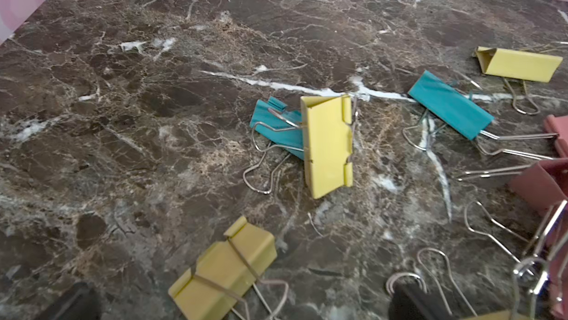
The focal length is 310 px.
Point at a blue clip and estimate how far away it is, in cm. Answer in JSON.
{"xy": [289, 138], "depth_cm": 19.8}
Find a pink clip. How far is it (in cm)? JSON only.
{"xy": [546, 184], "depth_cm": 16.0}
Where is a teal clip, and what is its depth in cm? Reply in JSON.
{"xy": [439, 98], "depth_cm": 22.2}
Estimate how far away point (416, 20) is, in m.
0.291
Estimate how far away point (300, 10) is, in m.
0.288
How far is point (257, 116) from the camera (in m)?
0.204
